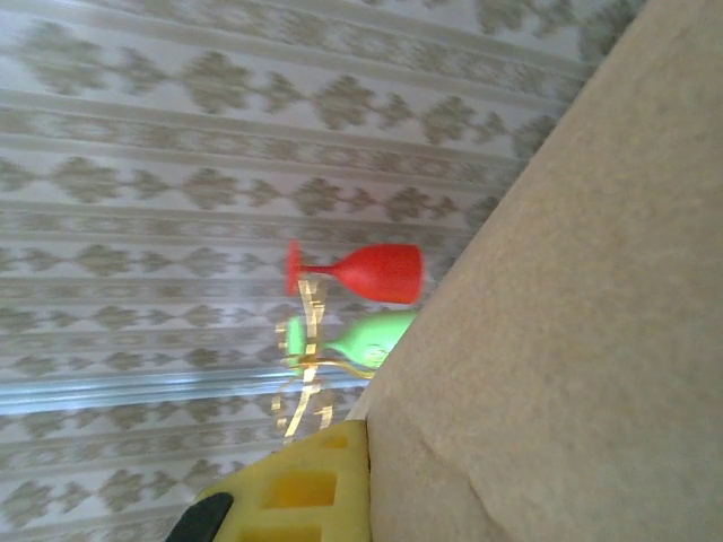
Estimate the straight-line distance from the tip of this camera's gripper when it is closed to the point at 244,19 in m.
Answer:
0.424

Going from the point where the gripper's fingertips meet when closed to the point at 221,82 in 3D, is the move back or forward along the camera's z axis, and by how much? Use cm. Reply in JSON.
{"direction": "forward", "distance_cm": 35.2}

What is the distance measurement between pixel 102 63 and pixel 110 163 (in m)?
0.116

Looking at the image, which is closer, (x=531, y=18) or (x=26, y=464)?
(x=531, y=18)

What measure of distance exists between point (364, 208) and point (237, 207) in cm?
17.4

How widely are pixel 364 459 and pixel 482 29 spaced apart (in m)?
0.495

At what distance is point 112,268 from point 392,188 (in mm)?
409

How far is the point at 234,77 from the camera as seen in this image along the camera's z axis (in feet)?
1.456

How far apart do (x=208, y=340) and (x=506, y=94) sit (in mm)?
640

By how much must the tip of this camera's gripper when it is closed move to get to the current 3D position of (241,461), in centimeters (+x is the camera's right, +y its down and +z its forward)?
(-23.9, 33.1, 75.1)

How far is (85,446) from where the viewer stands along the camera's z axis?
2.564 feet

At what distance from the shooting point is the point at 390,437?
72 mm

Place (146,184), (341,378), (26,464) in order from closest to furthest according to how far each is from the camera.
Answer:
(146,184) → (26,464) → (341,378)

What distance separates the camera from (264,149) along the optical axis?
0.519m

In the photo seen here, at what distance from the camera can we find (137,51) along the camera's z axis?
0.405 m

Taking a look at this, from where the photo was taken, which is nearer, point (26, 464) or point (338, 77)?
point (338, 77)

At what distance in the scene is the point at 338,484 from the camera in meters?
0.065

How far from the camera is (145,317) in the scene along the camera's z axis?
0.721m

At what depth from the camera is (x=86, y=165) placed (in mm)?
485

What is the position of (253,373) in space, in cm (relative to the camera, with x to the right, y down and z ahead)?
(-23.4, 21.6, 92.7)

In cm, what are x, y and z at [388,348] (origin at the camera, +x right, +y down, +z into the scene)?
(3.0, 9.9, 56.6)

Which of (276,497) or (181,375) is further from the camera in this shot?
(181,375)

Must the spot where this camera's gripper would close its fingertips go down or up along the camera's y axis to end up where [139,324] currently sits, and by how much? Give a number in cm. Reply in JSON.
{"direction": "down", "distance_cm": 5.4}

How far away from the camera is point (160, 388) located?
2.839ft

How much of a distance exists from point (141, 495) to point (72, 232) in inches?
19.24

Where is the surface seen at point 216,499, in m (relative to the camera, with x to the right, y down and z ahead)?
(-0.021, 0.032, 0.061)

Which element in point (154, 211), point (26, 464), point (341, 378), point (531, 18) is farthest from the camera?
point (341, 378)
